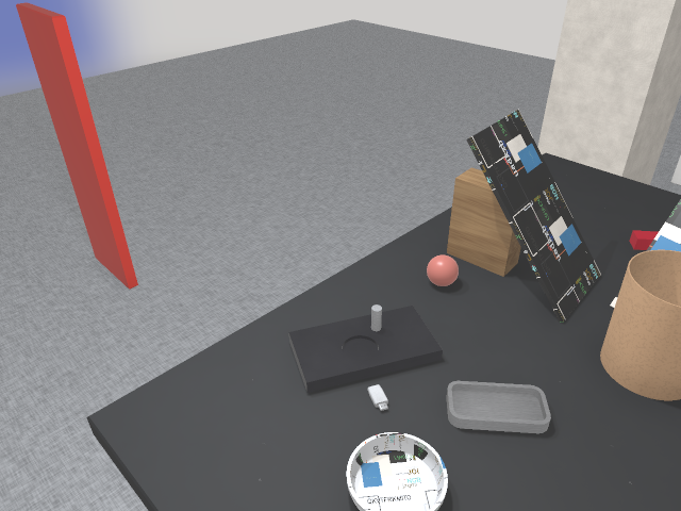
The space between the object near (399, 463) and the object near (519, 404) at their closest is 4.6 centimeters.
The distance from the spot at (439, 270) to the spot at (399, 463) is 26.3 centimeters.
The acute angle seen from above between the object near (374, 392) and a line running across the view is 72°.
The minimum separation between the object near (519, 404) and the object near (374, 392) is 5.8 centimeters.
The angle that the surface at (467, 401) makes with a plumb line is 90°.
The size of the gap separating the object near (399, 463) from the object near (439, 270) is 23.8 centimeters.
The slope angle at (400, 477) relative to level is 0°.
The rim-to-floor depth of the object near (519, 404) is 0.9 centimeters.
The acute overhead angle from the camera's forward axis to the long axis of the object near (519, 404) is 84°.
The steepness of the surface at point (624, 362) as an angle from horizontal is 89°.
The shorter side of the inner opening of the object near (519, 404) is 4.0 centimeters.
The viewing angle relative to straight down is 56°.
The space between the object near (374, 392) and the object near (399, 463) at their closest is 4.0 centimeters.
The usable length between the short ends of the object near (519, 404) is 8.6 centimeters.
